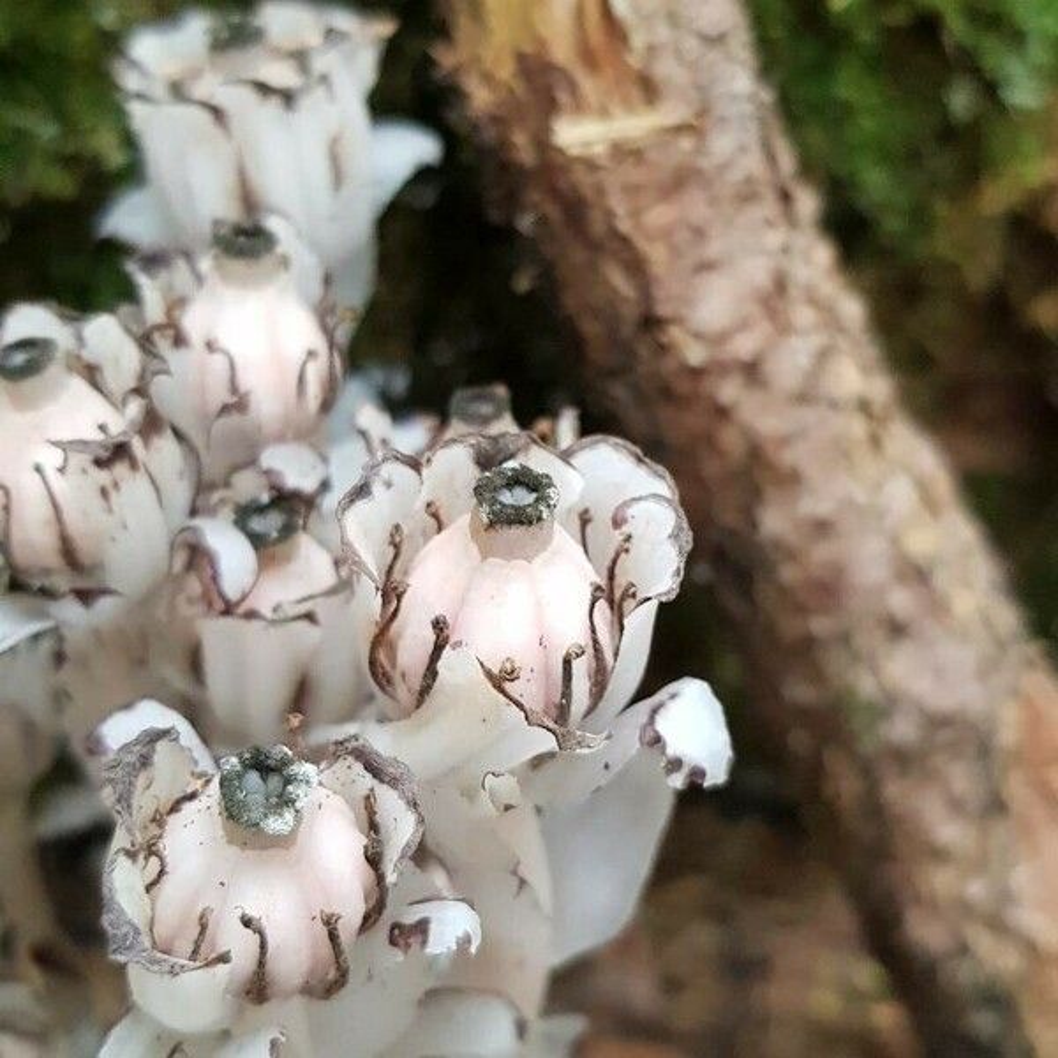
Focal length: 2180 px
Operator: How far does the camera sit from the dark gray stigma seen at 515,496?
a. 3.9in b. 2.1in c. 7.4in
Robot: a. 3.9in
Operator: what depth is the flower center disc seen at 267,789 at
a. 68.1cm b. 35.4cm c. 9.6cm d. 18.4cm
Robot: c. 9.6cm
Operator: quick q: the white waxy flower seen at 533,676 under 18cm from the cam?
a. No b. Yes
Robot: b. Yes
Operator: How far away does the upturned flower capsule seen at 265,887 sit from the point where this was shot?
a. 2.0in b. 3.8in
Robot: b. 3.8in
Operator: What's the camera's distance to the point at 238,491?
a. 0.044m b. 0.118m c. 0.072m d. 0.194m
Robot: b. 0.118m
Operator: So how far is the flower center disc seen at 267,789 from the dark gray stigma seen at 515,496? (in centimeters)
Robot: 1.7cm
